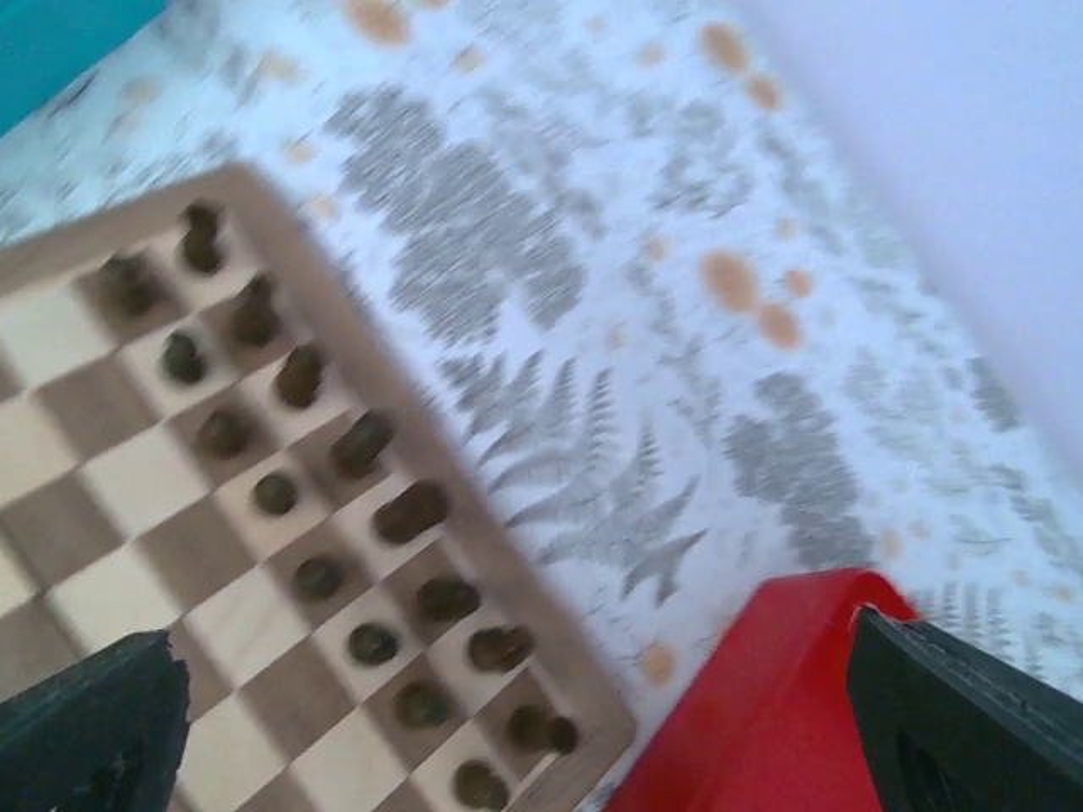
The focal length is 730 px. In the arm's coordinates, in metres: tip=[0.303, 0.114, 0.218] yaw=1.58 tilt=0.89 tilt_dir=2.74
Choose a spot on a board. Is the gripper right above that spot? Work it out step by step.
Board: pixel (19, 351)
Going straight down, the gripper lands at: (310, 674)
Error right in the picture ≈ -0.108 m
Error up in the picture ≈ 0.102 m
Picture right, in the arm's axes = (cos(yaw), sin(yaw)) = (cos(1.58), sin(1.58)) = (-0.009, 1.000)
Picture up, in the arm's axes = (-sin(yaw), cos(yaw)) = (-1.000, -0.009)
Move = error right * picture right + error up * picture up = -0.108 * (-0.009, 1.000) + 0.102 * (-1.000, -0.009) = (-0.101, -0.109) m
New position = tip + move = (0.303, 0.114) + (-0.101, -0.109) = (0.202, 0.005) m
Length of the move = sqrt((-0.101)^2 + (-0.109)^2) = 0.149 m
Lined up (within 0.02 m)? 0.149 >= 0.02, so no
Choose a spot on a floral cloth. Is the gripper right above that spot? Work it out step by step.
Floral cloth: pixel (665, 322)
Going straight down, the gripper lands at: (310, 674)
Error right in the picture ≈ 0.174 m
Error up in the picture ≈ 0.181 m
Picture right, in the arm's axes = (cos(yaw), sin(yaw)) = (cos(1.58), sin(1.58)) = (-0.009, 1.000)
Picture up, in the arm's axes = (-sin(yaw), cos(yaw)) = (-1.000, -0.009)
Move = error right * picture right + error up * picture up = 0.174 * (-0.009, 1.000) + 0.181 * (-1.000, -0.009) = (-0.183, 0.172) m
New position = tip + move = (0.303, 0.114) + (-0.183, 0.172) = (0.120, 0.286) m
Length of the move = sqrt((-0.183)^2 + 0.172^2) = 0.251 m
Lined up (within 0.02 m)? 0.251 >= 0.02, so no
